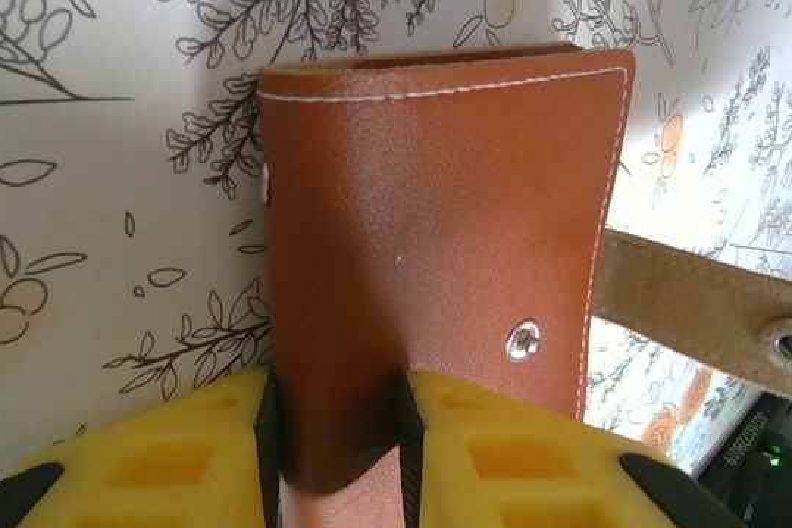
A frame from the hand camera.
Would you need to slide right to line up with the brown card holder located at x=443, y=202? Yes
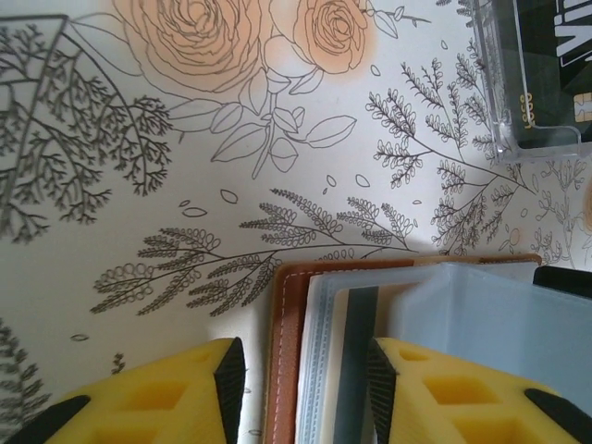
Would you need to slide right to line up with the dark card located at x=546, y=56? Yes
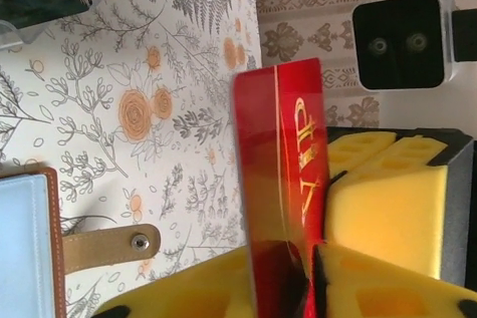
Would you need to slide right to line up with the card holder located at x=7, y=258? No
